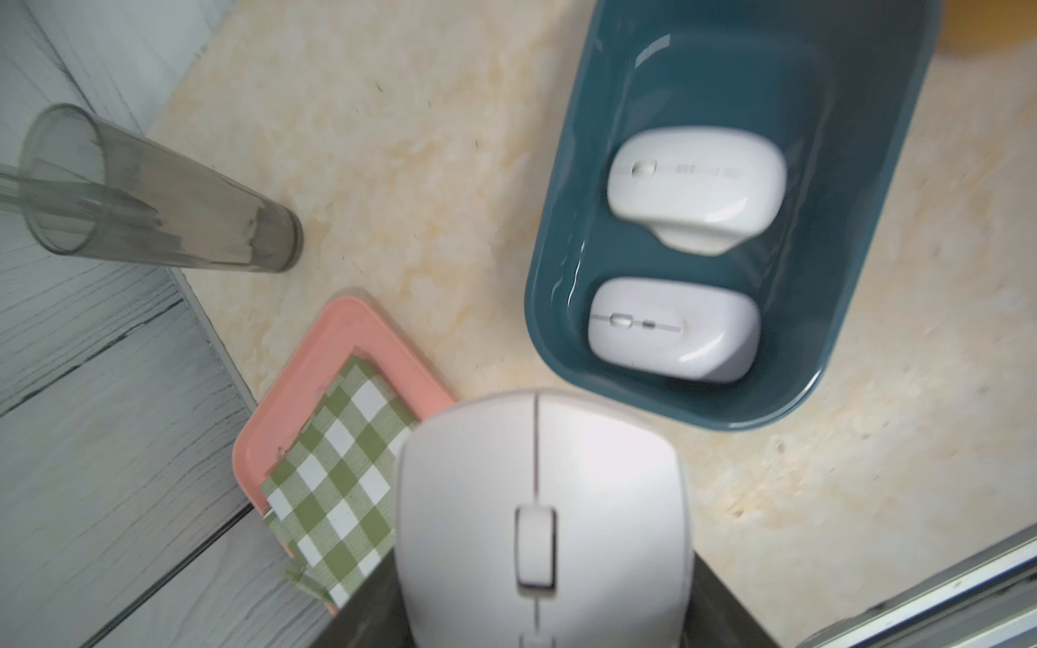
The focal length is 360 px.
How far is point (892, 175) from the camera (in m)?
0.18
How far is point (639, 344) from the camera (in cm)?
24.0
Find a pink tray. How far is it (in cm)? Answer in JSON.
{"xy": [351, 329], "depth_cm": 32.0}
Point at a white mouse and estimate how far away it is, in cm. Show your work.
Position in the image: (545, 554)
Edge pixels: (396, 519), (689, 519)
Size in pixels = 689 − 396 = 293 px
Real size ≈ 5.0 cm
Distance = focal length × real size / size in pixels = 360 × 5.0 / 293 = 6.1 cm
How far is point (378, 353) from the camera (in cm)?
30.9
